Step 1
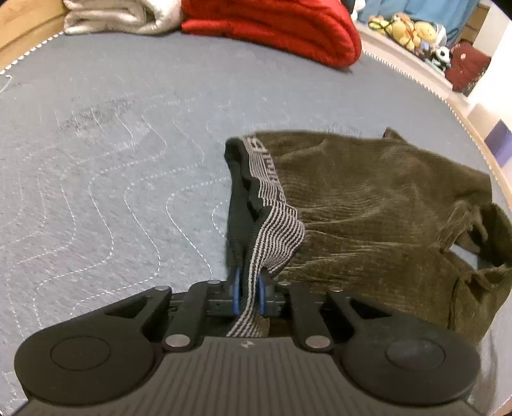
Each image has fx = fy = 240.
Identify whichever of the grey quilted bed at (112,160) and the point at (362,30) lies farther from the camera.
The point at (362,30)
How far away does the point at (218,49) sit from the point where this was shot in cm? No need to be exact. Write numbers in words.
Fifty-four centimetres
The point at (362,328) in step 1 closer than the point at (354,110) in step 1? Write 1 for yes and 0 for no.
1
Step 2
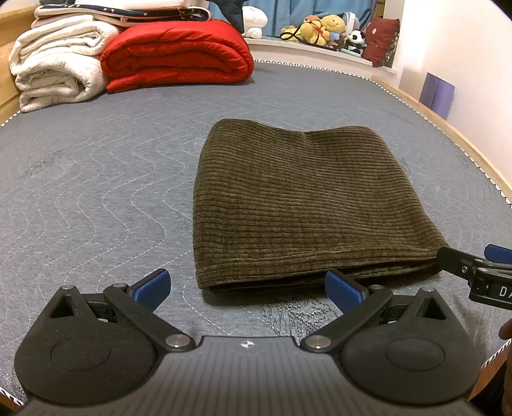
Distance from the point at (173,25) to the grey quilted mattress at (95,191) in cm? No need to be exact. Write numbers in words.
Seventy centimetres
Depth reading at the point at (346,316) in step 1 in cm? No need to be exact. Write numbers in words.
Seven centimetres
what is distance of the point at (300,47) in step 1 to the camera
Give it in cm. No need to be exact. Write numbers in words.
Fifty-nine centimetres
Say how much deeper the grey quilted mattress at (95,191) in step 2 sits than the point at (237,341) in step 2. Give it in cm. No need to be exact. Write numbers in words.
Twenty-six centimetres
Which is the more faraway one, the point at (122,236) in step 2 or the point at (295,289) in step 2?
The point at (122,236) in step 2
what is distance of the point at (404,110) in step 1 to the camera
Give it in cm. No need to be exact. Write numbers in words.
Sixty-one centimetres
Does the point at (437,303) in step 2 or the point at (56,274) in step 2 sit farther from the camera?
The point at (56,274) in step 2
